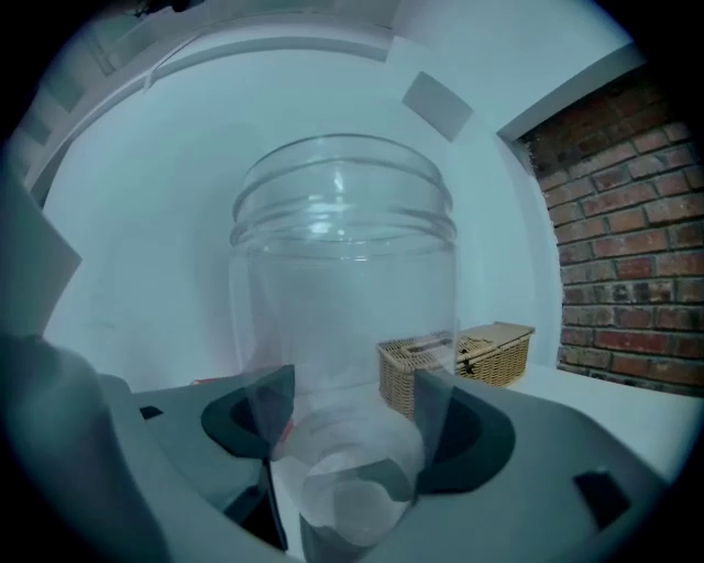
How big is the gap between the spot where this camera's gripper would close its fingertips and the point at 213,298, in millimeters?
292

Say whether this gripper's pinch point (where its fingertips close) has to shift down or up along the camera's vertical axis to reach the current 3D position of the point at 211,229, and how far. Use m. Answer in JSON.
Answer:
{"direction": "up", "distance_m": 0.157}

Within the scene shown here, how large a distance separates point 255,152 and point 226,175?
0.086 meters

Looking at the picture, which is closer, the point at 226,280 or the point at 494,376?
the point at 494,376

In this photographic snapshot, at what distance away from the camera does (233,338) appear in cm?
25.6

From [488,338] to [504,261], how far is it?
220 millimetres

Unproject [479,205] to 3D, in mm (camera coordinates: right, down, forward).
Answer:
(358, -218, 380)

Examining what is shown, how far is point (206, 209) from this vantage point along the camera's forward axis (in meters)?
0.260

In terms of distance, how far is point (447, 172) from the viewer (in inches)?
15.95

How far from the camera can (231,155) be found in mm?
276

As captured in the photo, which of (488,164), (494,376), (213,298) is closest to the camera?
(494,376)

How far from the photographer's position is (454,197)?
401 millimetres

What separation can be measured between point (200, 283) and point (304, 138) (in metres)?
0.395

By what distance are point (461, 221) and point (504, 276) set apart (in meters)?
0.185

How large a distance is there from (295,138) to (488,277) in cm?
60.6

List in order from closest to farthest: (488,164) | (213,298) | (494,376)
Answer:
(494,376) < (213,298) < (488,164)

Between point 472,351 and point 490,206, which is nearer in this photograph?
point 472,351

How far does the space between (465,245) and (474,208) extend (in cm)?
12.6

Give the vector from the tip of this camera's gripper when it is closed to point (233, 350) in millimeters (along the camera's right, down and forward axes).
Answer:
(-213, 73, 148)

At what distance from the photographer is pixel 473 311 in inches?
14.89

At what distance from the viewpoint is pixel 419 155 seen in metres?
0.371

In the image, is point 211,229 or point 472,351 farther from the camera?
point 211,229

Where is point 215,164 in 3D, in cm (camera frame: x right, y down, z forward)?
(-31.7, -27.0, 26.6)

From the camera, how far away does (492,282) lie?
0.363 meters

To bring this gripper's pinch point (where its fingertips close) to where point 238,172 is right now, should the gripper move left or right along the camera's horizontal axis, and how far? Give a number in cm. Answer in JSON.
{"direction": "left", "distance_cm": 24.3}

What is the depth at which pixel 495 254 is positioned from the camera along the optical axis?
0.350 meters

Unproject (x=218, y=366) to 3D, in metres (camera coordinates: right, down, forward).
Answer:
(-0.256, 0.162, 0.243)
